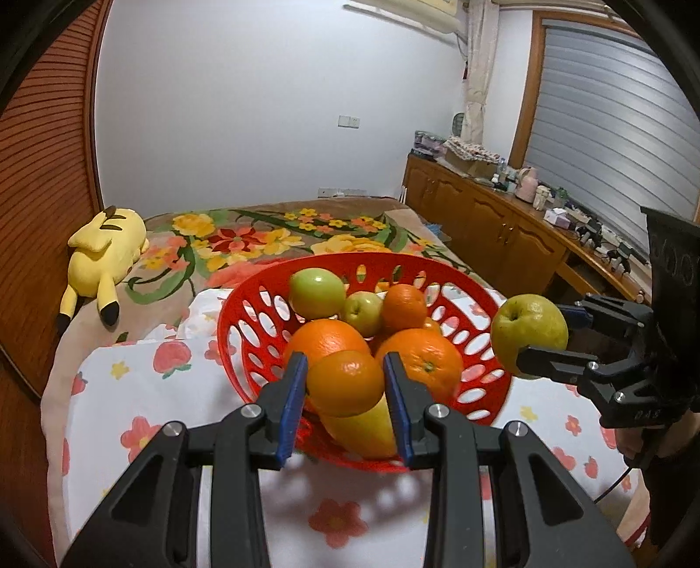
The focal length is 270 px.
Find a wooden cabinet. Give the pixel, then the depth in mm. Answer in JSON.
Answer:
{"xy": [502, 226], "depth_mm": 1384}

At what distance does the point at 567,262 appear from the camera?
3.411 feet

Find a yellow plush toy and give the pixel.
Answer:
(105, 253)

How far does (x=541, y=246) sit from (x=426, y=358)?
4.602 feet

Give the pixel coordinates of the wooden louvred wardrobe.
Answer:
(44, 174)

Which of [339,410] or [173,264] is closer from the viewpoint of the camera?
[339,410]

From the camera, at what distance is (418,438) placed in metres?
0.07

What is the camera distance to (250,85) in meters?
1.33

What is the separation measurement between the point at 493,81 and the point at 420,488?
2.51 metres

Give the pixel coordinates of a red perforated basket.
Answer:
(245, 333)

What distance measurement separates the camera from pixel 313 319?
24.9 cm

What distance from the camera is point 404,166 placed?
217.7cm

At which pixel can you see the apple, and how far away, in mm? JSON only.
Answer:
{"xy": [527, 333], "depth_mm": 139}

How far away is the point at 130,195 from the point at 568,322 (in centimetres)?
232.9

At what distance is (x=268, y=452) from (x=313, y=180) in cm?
214.8

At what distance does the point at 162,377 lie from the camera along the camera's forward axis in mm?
224

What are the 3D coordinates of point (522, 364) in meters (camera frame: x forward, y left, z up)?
(0.130, -0.103, -0.044)

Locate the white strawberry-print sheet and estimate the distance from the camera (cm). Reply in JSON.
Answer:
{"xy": [145, 393], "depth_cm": 20.3}

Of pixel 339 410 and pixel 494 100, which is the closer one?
pixel 339 410

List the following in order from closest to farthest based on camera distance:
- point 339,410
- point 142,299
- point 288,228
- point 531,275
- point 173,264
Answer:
point 339,410
point 142,299
point 173,264
point 288,228
point 531,275

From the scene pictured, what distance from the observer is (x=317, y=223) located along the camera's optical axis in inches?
47.30

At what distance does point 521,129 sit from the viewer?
140.0cm

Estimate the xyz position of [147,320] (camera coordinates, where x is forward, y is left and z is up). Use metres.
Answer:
(0.579, 0.544, -0.083)
